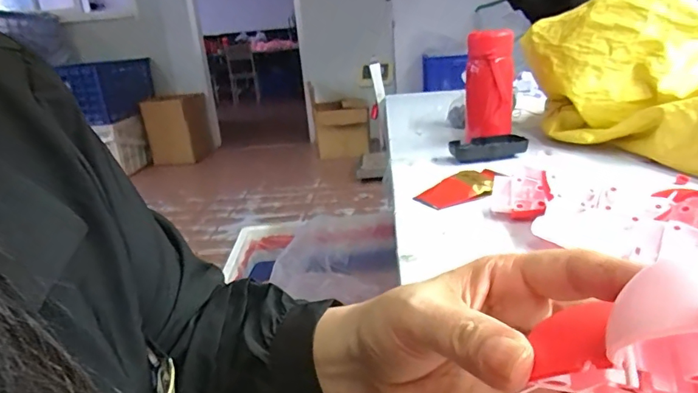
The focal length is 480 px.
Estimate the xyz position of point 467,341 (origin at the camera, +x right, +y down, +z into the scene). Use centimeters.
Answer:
(4.0, 4.9, 16.1)

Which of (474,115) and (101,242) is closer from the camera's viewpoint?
(101,242)

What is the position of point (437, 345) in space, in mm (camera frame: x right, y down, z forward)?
(32, 54, 173)

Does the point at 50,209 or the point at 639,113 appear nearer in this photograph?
the point at 50,209

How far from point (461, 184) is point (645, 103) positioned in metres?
0.283

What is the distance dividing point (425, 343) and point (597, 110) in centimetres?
61.4

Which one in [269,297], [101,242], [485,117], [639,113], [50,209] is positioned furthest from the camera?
[485,117]

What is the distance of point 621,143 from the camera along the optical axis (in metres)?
0.673

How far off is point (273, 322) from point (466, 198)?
32.1cm

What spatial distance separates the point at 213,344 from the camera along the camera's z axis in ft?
1.055

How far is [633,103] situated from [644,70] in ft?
0.171

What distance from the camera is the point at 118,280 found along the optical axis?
270 millimetres

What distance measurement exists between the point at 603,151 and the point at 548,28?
8.54 inches

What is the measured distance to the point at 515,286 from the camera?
190 millimetres

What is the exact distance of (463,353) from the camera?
16.2 centimetres

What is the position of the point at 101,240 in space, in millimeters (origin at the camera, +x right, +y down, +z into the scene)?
(-135, 24, 259)

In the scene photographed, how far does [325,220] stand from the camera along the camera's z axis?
4.440 ft

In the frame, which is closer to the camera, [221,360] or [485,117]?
[221,360]

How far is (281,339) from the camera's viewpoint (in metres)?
0.288

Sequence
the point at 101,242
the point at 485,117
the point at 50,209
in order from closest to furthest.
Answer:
1. the point at 50,209
2. the point at 101,242
3. the point at 485,117

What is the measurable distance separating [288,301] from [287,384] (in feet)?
0.172

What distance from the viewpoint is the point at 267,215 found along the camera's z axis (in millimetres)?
2788

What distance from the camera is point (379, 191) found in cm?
289.0
